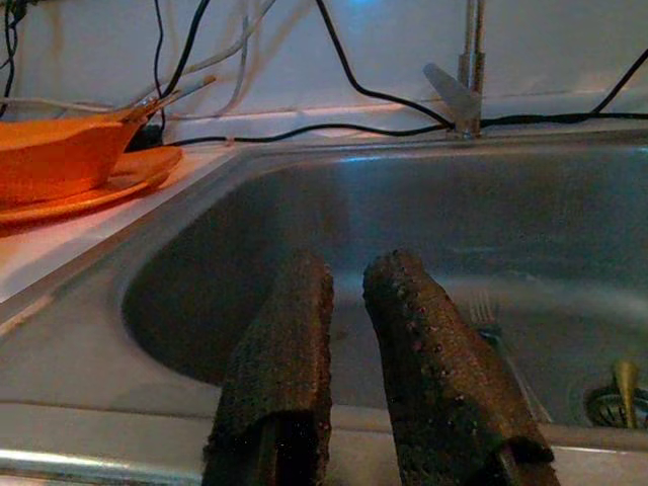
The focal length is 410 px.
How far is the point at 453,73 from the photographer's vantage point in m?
0.477

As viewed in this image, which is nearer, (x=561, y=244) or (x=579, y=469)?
(x=579, y=469)

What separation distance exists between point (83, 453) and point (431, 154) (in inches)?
15.95

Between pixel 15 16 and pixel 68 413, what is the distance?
62.3cm

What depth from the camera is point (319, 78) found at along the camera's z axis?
51.8 centimetres

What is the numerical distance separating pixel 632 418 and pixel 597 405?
24mm

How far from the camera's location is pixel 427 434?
6.2 centimetres

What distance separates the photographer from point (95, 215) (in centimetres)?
33.2

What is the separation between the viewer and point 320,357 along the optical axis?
63mm

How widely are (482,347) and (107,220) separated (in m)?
0.319

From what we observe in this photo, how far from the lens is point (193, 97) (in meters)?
0.552

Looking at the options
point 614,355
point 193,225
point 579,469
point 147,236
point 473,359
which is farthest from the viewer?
point 614,355

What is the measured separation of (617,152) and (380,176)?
9.29 inches

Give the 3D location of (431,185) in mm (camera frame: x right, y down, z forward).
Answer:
(121, -56, 448)

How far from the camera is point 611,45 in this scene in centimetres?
45.1

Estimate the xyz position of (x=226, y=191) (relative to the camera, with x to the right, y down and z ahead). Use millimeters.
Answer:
(-90, -41, 374)

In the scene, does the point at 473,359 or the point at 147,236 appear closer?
the point at 473,359

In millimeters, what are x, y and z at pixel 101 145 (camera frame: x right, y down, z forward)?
(-194, -79, 350)

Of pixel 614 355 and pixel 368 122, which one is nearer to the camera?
pixel 614 355

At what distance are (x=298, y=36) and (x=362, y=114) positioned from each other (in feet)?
0.410

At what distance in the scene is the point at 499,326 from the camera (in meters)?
0.437

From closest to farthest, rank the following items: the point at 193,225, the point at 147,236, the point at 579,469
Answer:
the point at 579,469, the point at 147,236, the point at 193,225

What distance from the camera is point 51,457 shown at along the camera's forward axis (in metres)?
0.116
